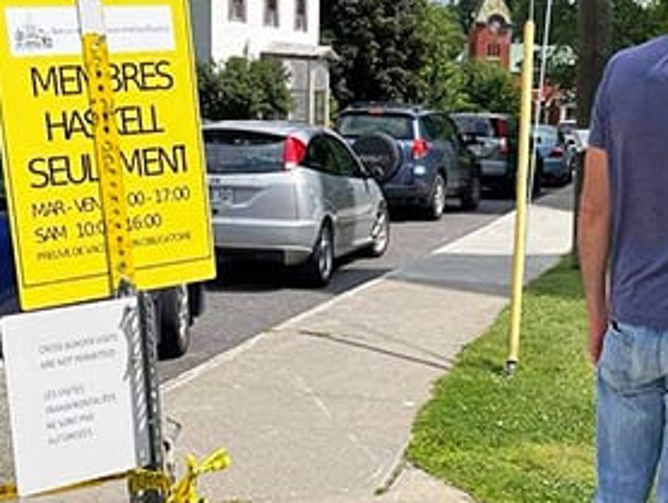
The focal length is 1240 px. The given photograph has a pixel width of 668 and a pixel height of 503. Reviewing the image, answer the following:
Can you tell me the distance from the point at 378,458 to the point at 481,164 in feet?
62.9

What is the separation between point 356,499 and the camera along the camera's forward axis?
208 inches

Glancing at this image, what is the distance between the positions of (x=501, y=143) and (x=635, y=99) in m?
22.5

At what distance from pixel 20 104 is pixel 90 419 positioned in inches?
20.6

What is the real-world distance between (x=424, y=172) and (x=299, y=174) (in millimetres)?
7397

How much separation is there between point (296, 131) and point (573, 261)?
327cm

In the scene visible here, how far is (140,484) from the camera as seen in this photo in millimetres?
2120

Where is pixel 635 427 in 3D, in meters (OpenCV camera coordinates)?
(0.80, 0.46, 3.21)

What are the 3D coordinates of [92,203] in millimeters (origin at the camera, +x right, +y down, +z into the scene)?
(-405, -79, 2116)

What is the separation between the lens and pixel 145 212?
2.17 meters

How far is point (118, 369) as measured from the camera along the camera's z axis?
2.10m

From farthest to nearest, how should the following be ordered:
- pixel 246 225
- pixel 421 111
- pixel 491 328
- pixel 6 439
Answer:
1. pixel 421 111
2. pixel 246 225
3. pixel 491 328
4. pixel 6 439

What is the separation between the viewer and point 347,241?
12744 mm

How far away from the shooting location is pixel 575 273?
39.8 ft

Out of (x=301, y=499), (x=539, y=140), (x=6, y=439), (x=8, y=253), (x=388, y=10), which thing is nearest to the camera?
(x=6, y=439)

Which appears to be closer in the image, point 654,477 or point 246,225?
point 654,477

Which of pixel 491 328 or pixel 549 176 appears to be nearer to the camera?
pixel 491 328

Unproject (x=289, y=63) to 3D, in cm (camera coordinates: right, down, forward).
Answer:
(-142, -606, 4104)

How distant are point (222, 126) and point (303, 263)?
1.49m

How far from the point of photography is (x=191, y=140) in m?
2.21

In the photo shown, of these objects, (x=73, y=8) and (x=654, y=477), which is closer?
(x=73, y=8)

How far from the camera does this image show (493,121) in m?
26.5

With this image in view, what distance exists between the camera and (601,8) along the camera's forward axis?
481 inches
